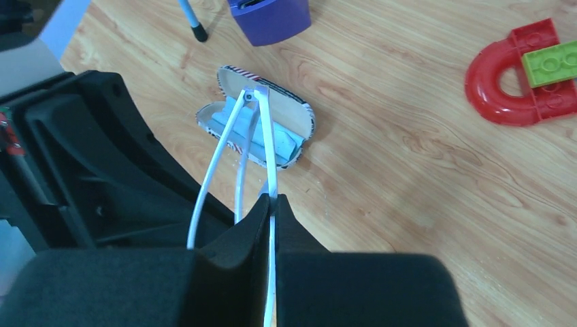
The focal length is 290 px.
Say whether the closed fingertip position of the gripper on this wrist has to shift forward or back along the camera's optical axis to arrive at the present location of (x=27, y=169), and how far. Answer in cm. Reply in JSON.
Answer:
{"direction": "back", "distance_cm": 2.1}

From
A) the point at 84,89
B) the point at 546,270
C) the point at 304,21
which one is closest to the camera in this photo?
the point at 84,89

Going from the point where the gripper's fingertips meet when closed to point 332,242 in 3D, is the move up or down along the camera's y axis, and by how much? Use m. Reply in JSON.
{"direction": "down", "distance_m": 0.078}

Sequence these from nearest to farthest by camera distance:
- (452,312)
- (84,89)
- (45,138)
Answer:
(452,312) → (45,138) → (84,89)

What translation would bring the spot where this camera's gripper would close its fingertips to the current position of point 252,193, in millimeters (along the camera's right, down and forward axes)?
(-41, 24, 254)

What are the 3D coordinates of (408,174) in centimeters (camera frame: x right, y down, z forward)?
(13.8, 1.4, 32.8)

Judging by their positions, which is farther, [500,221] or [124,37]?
[124,37]

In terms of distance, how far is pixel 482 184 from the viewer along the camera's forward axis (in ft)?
0.984

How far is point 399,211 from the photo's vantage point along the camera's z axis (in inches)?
12.89

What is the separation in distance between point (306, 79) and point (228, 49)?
0.145 meters

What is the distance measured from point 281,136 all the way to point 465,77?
0.713 feet

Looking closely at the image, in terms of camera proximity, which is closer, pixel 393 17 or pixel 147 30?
pixel 393 17

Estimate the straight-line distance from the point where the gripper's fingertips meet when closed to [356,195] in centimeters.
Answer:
21.9

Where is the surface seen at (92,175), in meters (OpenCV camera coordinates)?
(-0.094, 0.007, 0.141)

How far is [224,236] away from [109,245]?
0.340ft

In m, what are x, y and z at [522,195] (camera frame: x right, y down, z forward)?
(0.233, 0.033, 0.285)

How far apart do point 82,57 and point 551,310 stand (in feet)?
2.688

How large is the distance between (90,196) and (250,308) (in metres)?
0.126

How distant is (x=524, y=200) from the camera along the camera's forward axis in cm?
28.4

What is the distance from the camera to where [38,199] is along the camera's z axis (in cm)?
13.8

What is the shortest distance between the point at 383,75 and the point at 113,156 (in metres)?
0.309

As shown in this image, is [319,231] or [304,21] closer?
[319,231]

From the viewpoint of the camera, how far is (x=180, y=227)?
0.538 feet

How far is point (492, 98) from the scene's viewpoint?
0.960 feet

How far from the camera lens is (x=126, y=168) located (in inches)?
5.76

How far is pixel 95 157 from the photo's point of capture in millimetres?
133

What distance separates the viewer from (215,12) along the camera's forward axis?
18.54 inches
